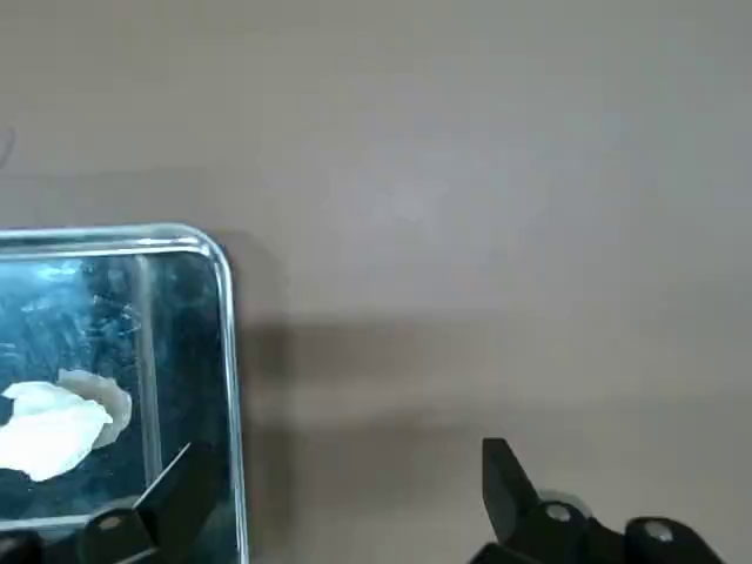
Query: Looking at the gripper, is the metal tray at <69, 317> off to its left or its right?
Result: left
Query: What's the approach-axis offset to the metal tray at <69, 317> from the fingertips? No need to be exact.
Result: about 0.07m
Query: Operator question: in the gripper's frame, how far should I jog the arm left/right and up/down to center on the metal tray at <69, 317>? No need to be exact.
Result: left by 0.15m / up by 0.03m
